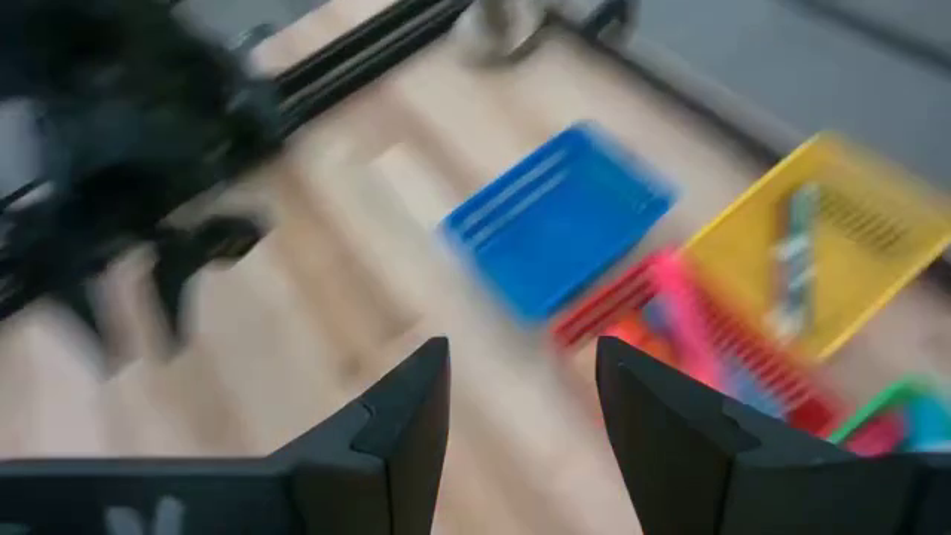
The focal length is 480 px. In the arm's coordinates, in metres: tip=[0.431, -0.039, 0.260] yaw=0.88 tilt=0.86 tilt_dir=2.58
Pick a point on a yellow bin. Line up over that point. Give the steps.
Yellow bin: at (883, 220)
Spot straight below the gripper: (546, 470)
Gap right in the image ≈ 0.264 m
Gap up in the image ≈ 0.169 m
Image right, in the arm's axes = (cos(yaw), sin(yaw)) = (cos(0.88), sin(0.88)) = (0.637, 0.771)
Image up, in the arm's axes = (-sin(yaw), cos(yaw)) = (-0.771, 0.637)
Move = gap right × image right + gap up × image up = 0.264 × (0.637, 0.771) + 0.169 × (-0.771, 0.637) = (0.038, 0.311) m
New position = tip + move = (0.431, -0.039) + (0.038, 0.311) = (0.469, 0.272) m
Distance to move = √(0.038² + 0.311²) = 0.313 m
Lined up already (within 0.02 m)? 0.313 ≥ 0.02, so no
